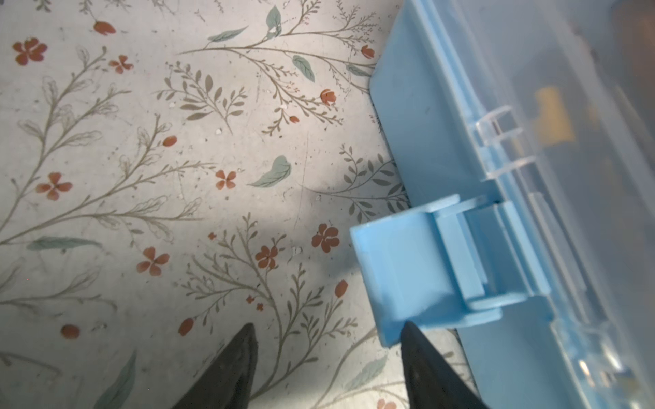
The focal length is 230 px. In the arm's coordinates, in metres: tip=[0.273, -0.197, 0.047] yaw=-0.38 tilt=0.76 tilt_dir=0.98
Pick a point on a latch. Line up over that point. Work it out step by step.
Latch: pixel (408, 269)
Where the gripper would land: (312, 320)
Offset right in the image ≈ 0.033 m
Offset up in the image ≈ 0.025 m
Image right, in the arm's axes = (cos(yaw), sin(yaw)) = (cos(-0.38), sin(-0.38)) = (0.929, -0.371)
Image up, in the arm's axes = (-sin(yaw), cos(yaw)) = (0.371, 0.929)
Move = offset right × image right + offset up × image up = 0.033 × (0.929, -0.371) + 0.025 × (0.371, 0.929) = (0.040, 0.011) m
New position = tip + move = (0.273, -0.197) + (0.040, 0.011) = (0.313, -0.186) m
Length of the move = √(0.040² + 0.011²) = 0.041 m
Lined up to begin with (within 0.02 m)? 0.041 ≥ 0.02, so no
